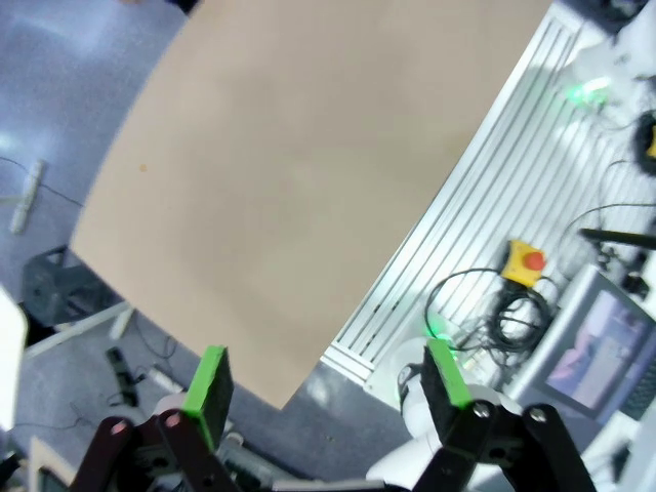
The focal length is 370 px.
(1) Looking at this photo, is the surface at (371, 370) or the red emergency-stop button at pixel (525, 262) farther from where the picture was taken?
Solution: surface at (371, 370)
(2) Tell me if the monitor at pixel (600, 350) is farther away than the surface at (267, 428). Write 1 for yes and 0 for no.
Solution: 0
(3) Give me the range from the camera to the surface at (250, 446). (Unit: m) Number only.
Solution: 1.743
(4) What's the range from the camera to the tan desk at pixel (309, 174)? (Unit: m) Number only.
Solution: 0.635
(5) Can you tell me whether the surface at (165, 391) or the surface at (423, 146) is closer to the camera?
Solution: surface at (423, 146)
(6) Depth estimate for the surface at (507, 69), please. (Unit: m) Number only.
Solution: 0.568
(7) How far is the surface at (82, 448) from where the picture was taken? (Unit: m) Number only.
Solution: 1.908
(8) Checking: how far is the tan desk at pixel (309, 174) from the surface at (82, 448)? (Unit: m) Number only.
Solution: 2.556
